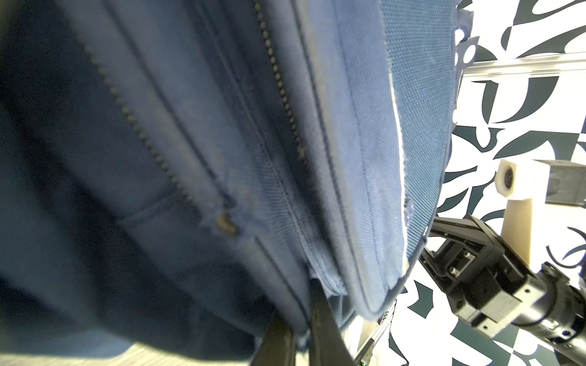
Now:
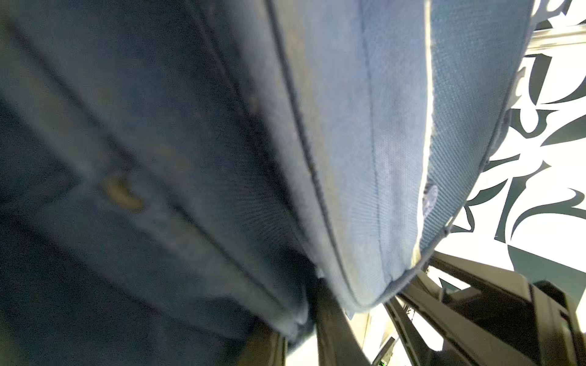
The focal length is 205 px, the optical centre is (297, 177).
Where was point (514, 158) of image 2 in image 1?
[472, 169]
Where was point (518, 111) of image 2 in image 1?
[474, 128]
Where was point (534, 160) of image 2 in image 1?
[488, 171]
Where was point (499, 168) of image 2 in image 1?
[460, 179]
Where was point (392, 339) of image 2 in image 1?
[371, 340]
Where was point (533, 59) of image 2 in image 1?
[484, 85]
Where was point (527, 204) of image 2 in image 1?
[485, 210]
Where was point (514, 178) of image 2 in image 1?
[473, 187]
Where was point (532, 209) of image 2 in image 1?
[489, 214]
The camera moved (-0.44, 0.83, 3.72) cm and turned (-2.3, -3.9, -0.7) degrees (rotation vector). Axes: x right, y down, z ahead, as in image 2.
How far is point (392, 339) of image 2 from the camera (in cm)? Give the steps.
Same point in image 1: (371, 340)
Lens distortion: small, but non-square pixels can throw off triangulation
Estimated depth ≈ 52.8 cm
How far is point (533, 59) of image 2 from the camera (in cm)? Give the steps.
Same point in image 1: (484, 85)
Lens distortion: small, but non-square pixels can throw off triangulation
Estimated depth ≈ 51.6 cm
